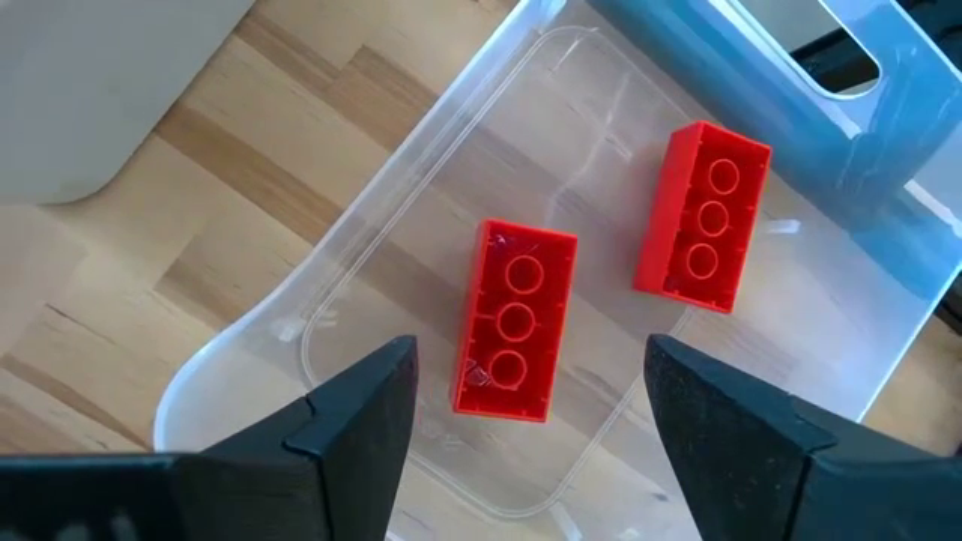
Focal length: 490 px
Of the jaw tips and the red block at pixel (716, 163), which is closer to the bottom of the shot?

The jaw tips.

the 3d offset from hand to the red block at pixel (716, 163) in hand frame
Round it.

7 centimeters to the right, 3 centimeters up, 8 centimeters forward.

